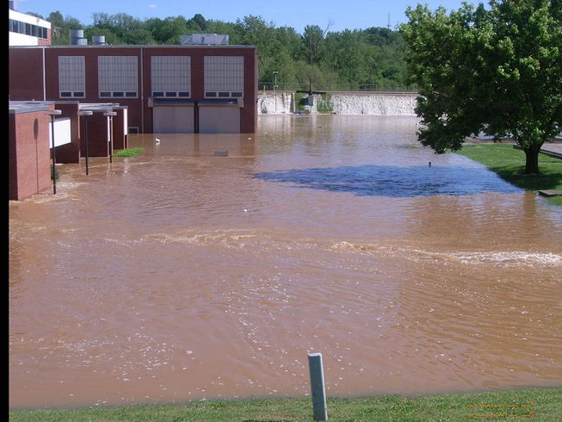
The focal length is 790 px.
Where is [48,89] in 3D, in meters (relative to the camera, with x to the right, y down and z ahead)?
(-19.80, -10.38, 67.37)

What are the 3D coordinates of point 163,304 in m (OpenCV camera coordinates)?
(-2.34, 1.85, 15.65)

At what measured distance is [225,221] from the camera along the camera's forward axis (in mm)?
24804

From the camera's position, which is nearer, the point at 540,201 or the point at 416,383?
the point at 416,383

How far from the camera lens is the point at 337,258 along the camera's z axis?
19.8 m

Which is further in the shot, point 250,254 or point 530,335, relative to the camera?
point 250,254

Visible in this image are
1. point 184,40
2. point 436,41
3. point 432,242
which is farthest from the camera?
point 184,40

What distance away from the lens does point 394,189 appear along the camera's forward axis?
33.4 metres

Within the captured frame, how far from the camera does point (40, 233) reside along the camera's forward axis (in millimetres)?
22506

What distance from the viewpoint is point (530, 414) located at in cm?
843

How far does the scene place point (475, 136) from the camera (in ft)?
125

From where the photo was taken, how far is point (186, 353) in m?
12.8

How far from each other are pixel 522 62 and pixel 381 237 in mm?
13645

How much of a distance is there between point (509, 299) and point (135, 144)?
4374 centimetres

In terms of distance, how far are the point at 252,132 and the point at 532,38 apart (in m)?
36.8

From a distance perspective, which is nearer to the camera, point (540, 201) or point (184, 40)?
point (540, 201)

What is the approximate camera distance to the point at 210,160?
148ft

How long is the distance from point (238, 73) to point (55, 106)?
1208 inches

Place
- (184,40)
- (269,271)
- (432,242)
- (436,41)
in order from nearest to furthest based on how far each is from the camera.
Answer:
(269,271)
(432,242)
(436,41)
(184,40)

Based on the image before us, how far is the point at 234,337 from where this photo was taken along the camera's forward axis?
13.6m

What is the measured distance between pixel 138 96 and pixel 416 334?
56372 millimetres

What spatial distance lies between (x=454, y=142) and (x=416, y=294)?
20.0 metres

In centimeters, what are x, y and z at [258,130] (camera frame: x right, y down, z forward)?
(-209, -751, 7359)
